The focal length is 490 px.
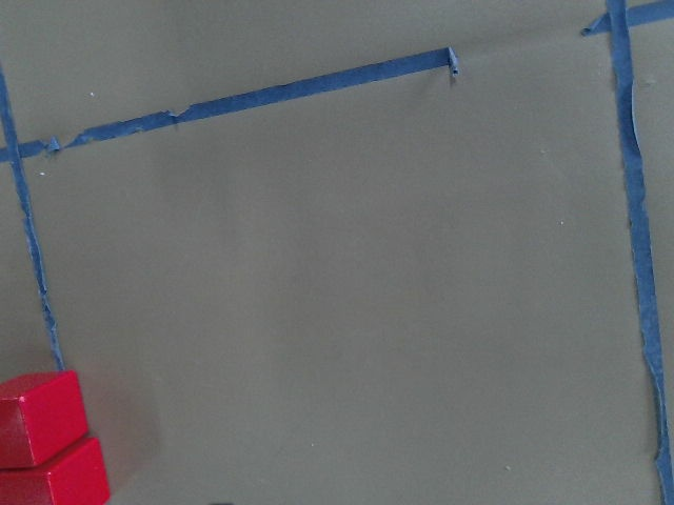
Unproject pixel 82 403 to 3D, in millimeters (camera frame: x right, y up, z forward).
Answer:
(-188, -113, 358)

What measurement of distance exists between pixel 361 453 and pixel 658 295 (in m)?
0.206

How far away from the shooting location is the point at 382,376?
31.5 cm

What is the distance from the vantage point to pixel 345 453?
0.326m

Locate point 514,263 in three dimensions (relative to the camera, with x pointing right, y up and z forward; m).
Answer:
(0.106, -0.008, 0.292)

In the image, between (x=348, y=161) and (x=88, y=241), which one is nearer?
(x=348, y=161)

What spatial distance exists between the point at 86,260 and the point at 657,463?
1.288ft

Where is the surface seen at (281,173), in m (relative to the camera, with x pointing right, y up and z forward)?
(-0.036, 0.050, 0.313)

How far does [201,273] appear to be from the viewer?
1.085 feet

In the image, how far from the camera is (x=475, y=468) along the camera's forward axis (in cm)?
31.0

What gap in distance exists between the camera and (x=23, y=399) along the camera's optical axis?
31.4 cm

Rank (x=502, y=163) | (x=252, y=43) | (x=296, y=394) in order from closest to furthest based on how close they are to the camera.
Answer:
(x=502, y=163), (x=252, y=43), (x=296, y=394)

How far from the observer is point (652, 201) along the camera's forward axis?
274 millimetres

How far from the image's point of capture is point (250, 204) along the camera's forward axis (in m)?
0.319

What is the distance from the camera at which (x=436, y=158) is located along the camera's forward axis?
0.294 m

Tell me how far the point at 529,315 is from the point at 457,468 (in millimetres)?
110

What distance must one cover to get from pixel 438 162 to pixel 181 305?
196 millimetres

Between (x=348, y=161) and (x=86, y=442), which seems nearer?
(x=348, y=161)

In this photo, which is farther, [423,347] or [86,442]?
[86,442]

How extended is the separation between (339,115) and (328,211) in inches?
2.38

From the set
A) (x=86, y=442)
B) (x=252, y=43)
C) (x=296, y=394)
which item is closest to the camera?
(x=252, y=43)

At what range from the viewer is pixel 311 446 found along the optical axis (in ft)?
1.082

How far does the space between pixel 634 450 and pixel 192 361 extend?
11.30 inches
